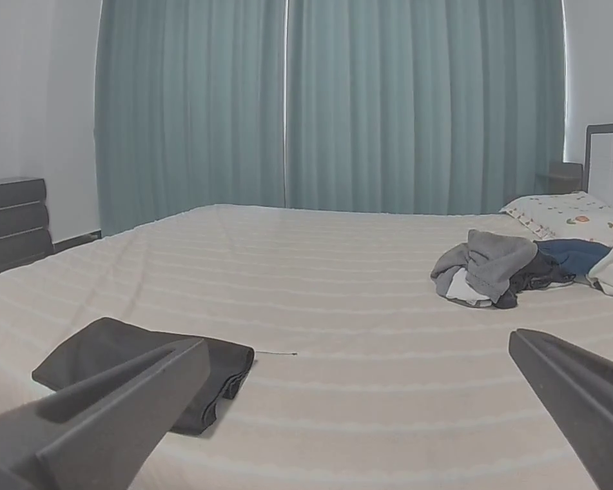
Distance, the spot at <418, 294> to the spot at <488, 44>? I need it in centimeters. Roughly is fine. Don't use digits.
One hundred sixty-three centimetres
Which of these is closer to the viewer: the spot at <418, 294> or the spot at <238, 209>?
The spot at <418, 294>
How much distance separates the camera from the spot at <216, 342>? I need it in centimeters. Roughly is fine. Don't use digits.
Fifty-seven centimetres
